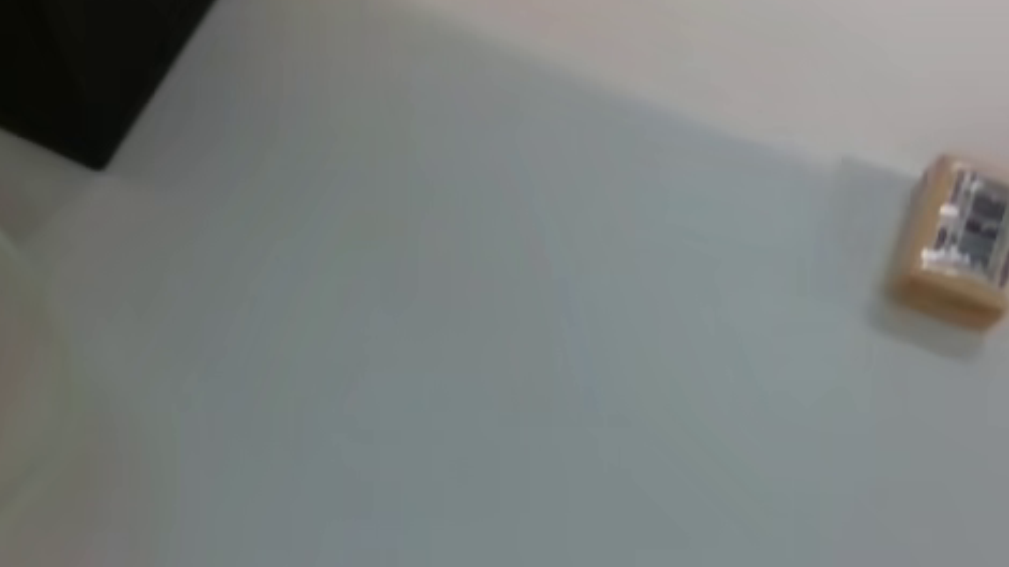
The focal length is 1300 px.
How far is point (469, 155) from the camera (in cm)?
29.9
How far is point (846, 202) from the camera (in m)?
0.293
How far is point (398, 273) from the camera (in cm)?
28.7
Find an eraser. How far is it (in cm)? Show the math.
Pixel: (964, 239)
Edges: (937, 317), (989, 167)
Span in the image = sqrt((989 - 937)^2 + (317 - 167)^2) = 159 px
Physical span ≈ 3.5 cm
Distance = focal length * physical span / span in the image = 1300 * 3.5 / 159 = 28.6 cm
